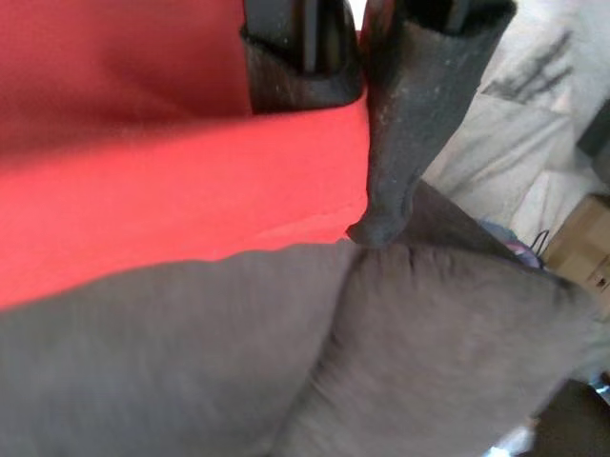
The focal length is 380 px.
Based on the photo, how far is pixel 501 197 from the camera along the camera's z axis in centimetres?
102.3

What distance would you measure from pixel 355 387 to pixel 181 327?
0.724ft

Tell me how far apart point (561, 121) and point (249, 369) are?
94.1 centimetres

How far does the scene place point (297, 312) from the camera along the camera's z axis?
0.46 meters

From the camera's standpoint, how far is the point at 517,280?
0.39 m

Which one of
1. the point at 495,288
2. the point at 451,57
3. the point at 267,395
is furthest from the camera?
the point at 267,395

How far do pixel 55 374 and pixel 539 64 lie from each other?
103.8cm

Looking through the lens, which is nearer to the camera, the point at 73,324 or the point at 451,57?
the point at 451,57

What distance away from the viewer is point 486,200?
3.335ft

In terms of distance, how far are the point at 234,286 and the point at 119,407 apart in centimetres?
22.8

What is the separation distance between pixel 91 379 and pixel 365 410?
0.33 metres

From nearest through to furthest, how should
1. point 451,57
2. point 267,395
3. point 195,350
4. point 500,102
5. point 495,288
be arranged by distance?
point 451,57, point 495,288, point 195,350, point 267,395, point 500,102

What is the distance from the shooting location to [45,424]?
1.513ft

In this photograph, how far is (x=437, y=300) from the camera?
1.247 ft

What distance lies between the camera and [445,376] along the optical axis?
15.87 inches

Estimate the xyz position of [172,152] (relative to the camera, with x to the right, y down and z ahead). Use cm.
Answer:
(-2.4, -1.4, 6.5)

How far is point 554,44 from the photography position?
80.2cm

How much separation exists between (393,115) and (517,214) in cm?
116.6

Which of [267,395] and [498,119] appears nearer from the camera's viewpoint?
[267,395]

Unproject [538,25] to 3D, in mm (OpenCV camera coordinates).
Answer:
(478, -432, 772)

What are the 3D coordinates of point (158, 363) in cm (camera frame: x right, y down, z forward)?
(-17.5, 15.3, 43.9)

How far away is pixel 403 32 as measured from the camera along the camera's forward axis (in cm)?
6.1

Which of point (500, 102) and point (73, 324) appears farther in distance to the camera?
point (500, 102)
